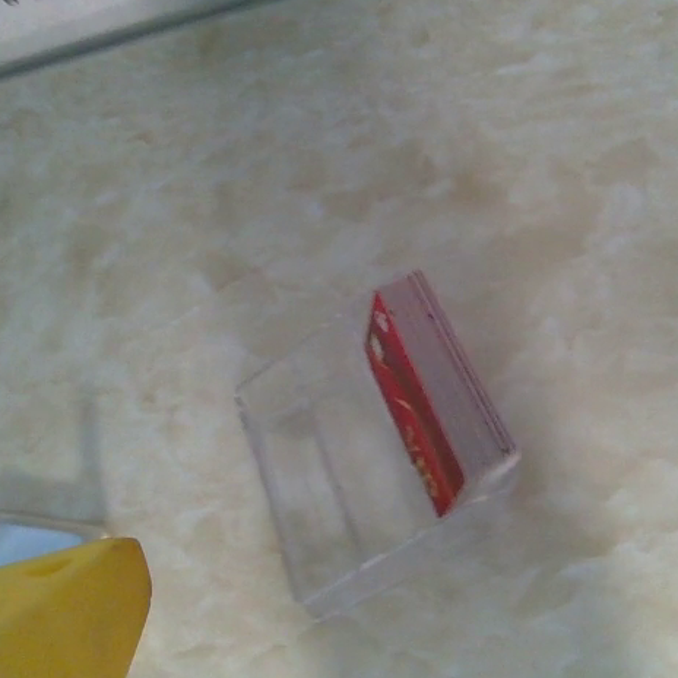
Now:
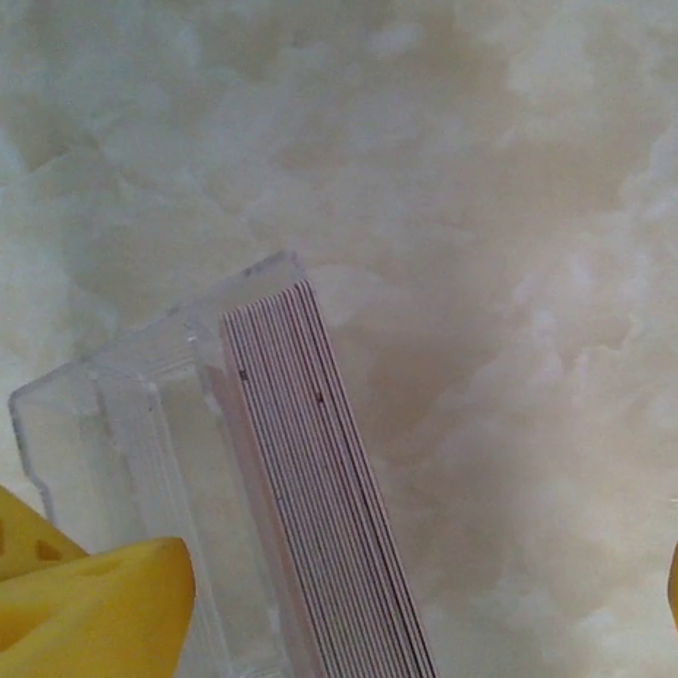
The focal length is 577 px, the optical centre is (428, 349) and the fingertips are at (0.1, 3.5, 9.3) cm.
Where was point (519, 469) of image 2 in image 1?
[549, 412]
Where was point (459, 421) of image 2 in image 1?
[508, 388]
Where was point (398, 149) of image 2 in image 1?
[447, 244]
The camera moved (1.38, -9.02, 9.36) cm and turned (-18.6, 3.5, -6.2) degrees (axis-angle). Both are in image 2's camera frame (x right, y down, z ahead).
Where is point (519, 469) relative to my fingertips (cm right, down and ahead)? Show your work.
Same point in image 1: (549, 412)
Lens distortion: small
Without the rotation = (549, 412) rotated by (18.6, -3.5, 6.2) degrees = (517, 234)
Disparity in y = 234 - 469 = -235 px
Pixels from centre = 234 - 349 = -115 px
Depth = (focal length · move down - pixels from centre · move ahead) / disparity = (577 · (-9.02) - (-115) · 9.36) / (-235) = (-5204.54 - (-1076.4)) / (-235) = -4128.14 / (-235) = 17.6 cm
Right of the camera = (x - centre x) · depth / focal length = (519 - 428) · 17.6 / 577 = 2.8 cm
Down from the camera = (y - centre y) · depth / focal length = (469 - 349) · 17.6 / 577 = 3.7 cm
From the fingertips = (right, down, depth) - fingertips = (2.8, 3.7, 17.6) - (0.1, 3.5, 9.3) = (2.7, 0.2, 8.3) cm
Between the fingers? no
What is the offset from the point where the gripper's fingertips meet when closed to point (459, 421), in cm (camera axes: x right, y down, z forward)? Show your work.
Same point in image 1: (508, 388)
Lens distortion: small
Without the rotation = (508, 388) rotated by (18.6, -3.5, 6.2) degrees = (479, 205)
Disparity in y = 205 - 421 = -216 px
Pixels from centre = 205 - 349 = -144 px
Depth = (focal length · move down - pixels from centre · move ahead) / disparity = (577 · (-9.02) - (-144) · 9.36) / (-216) = (-5204.54 - (-1347.84)) / (-216) = -3856.7 / (-216) = 17.9 cm
Right of the camera = (x - centre x) · depth / focal length = (459 - 428) · 17.9 / 577 = 1.0 cm
Down from the camera = (y - centre y) · depth / focal length = (421 - 349) · 17.9 / 577 = 2.2 cm
From the fingertips = (right, down, depth) - fingertips = (1.0, 2.2, 17.9) - (0.1, 3.5, 9.3) = (0.9, -1.3, 8.6) cm
Between the fingers? no
